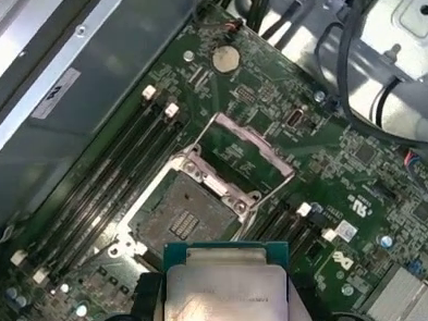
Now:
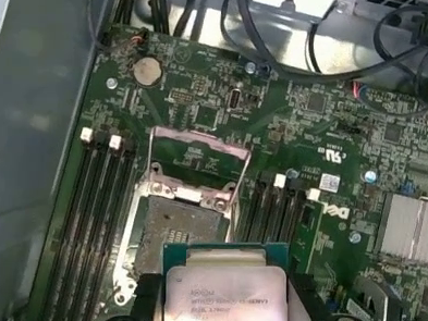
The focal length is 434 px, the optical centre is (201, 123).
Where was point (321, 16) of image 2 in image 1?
[415, 79]
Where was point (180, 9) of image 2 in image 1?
[276, 15]
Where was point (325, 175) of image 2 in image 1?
[344, 222]
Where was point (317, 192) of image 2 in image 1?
[333, 234]
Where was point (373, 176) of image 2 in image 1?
[388, 242]
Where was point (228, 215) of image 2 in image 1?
[242, 220]
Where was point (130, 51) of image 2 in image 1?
[217, 34]
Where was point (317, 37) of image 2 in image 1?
[390, 95]
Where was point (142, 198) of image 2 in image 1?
[171, 170]
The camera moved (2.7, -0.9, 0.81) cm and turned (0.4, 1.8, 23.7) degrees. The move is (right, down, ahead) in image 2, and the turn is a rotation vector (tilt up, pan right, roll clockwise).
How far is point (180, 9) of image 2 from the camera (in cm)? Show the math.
Match in image 1: (276, 15)
Lens distortion: small
Corrected for the turn = (276, 15) rotated by (-0.4, -1.8, -23.7) degrees = (214, 0)
Disparity in x = 214 - 180 = 34 px
Pixels from centre = 214 - 201 = 13 px
Depth = (focal length * move right - pixels from centre * move ahead) / disparity = (434 * 2.7 - 13 * 0.81) / 34 = (1171.8 - 10.53) / 34 = 1161.27 / 34 = 34.2 cm
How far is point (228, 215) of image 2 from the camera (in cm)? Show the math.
Match in image 1: (242, 220)
Lens distortion: small
Corrected for the turn = (242, 220) rotated by (-0.4, -1.8, -23.7) degrees = (265, 201)
Disparity in x = 265 - 228 = 37 px
Pixels from centre = 265 - 201 = 64 px
Depth = (focal length * move right - pixels from centre * move ahead) / disparity = (434 * 2.7 - 64 * 0.81) / 37 = (1171.8 - 51.84) / 37 = 1119.96 / 37 = 30.3 cm
